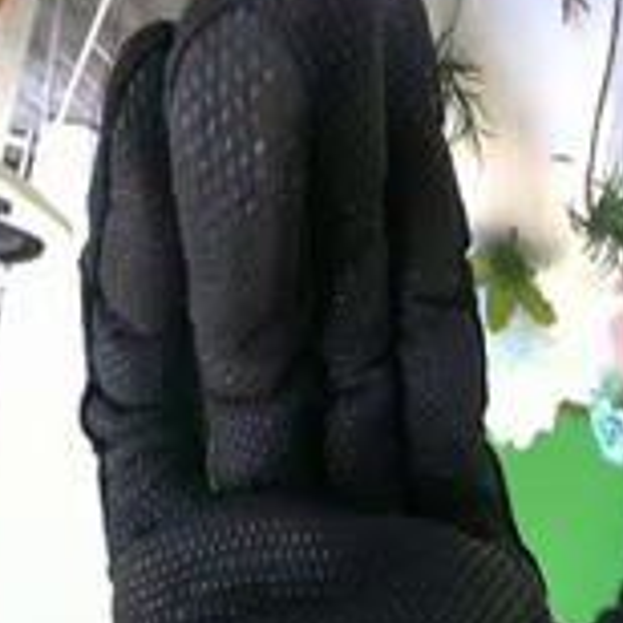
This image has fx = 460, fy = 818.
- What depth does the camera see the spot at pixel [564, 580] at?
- 1166 millimetres
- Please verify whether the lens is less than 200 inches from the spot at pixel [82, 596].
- yes
